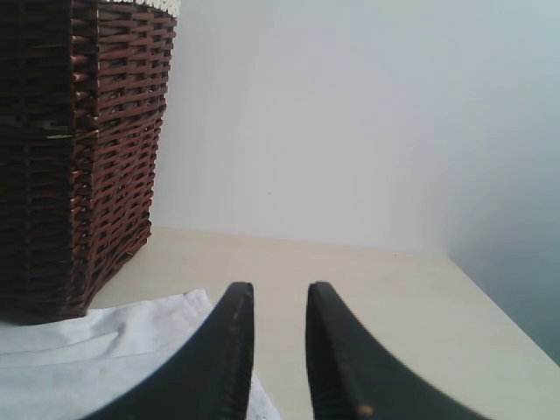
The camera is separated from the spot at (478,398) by 419 millimetres.
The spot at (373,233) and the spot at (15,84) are 519 millimetres apart.
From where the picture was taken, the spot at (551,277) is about 741 millimetres away.
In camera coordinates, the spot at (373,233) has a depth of 686 millimetres.
